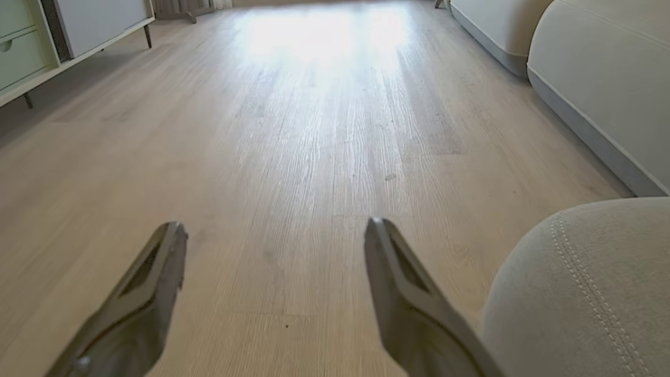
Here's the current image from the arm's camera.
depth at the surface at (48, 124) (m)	1.5
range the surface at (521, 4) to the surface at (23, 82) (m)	1.7
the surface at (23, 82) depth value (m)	1.4
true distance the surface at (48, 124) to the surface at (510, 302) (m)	1.7
